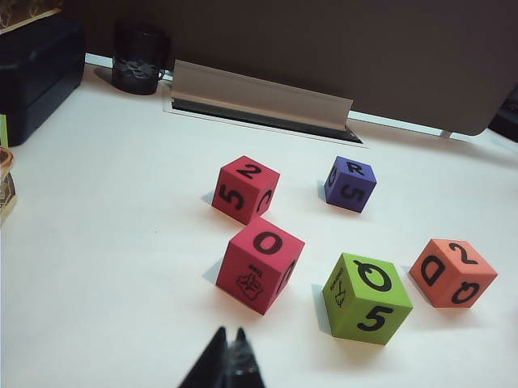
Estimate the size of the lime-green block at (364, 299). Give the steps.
Real size: about 8.0 cm
Endpoints: (323, 291), (411, 309)
Size in pixels = sqrt((411 - 323)^2 + (309 - 291)^2) = 90 px
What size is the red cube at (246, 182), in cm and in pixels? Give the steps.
Real size: about 6.8 cm
Endpoints: (230, 216), (257, 162)
Size in pixels = sqrt((257 - 230)^2 + (216 - 162)^2) = 60 px
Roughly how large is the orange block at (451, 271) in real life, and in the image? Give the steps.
Real size: about 7.3 cm
Endpoints: (427, 296), (474, 249)
Size in pixels = sqrt((474 - 427)^2 + (296 - 249)^2) = 66 px
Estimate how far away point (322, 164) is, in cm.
59.8
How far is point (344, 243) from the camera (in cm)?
42.8
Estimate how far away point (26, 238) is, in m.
0.30
